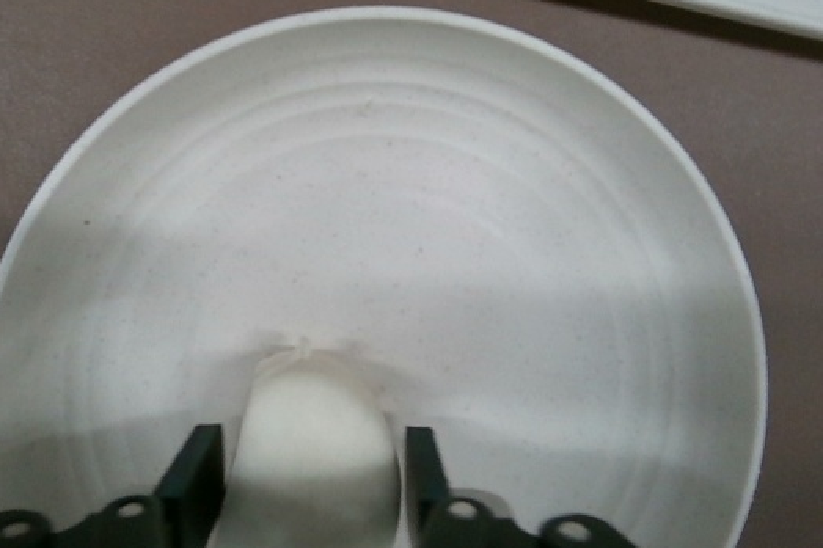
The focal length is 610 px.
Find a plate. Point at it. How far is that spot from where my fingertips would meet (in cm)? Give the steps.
Where the fingertips would meet: at (312, 481), depth ~ 16.4 cm
Plate: at (416, 190), depth ~ 16.8 cm
Ahead = object depth - fingertip depth = 16.8 - 16.4 = 0.4 cm
Right of the fingertips ~ 2.9 cm
Down from the fingertips ~ -7.9 cm
Total distance = sqrt(ahead**2 + right**2 + down**2) = sqrt(0.4**2 + 2.9**2 + (-7.9)**2) = 8.4 cm
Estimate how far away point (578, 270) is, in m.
0.17
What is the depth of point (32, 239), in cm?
14.1
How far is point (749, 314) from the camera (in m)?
0.16
